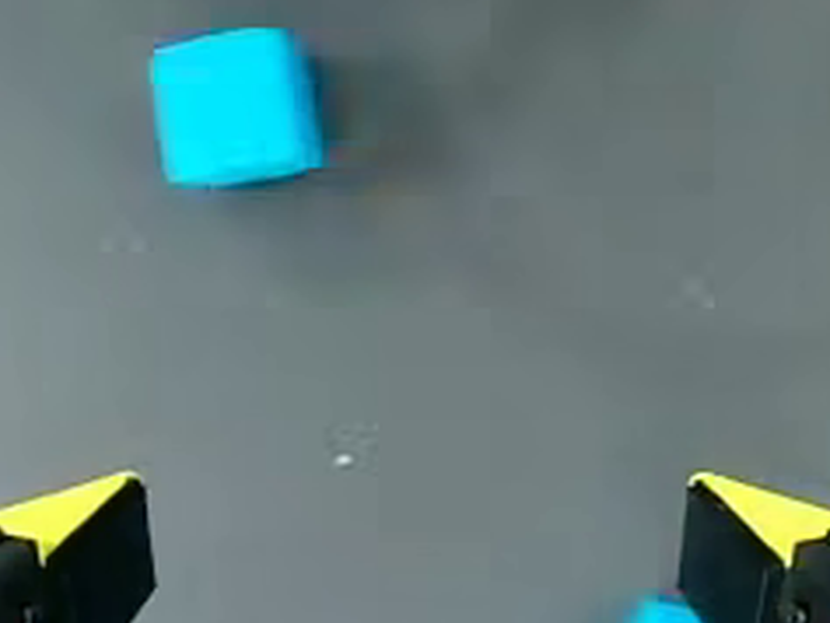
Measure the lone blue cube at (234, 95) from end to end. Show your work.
Actual span ≈ 3.3 cm
Endpoints: (227, 29), (244, 182)
Span in pixels = √((244 - 227)² + (182 - 29)²) = 154 px
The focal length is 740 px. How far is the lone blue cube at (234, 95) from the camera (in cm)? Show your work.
Depth = focal length · actual span / span in pixels = 740 · 3.3 / 154 = 15.9 cm
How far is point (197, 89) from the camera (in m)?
0.152
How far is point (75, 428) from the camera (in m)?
0.183
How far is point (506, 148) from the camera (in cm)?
18.1
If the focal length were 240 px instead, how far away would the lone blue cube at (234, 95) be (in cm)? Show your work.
Depth = focal length · actual span / span in pixels = 240 · 3.3 / 154 = 5.1 cm
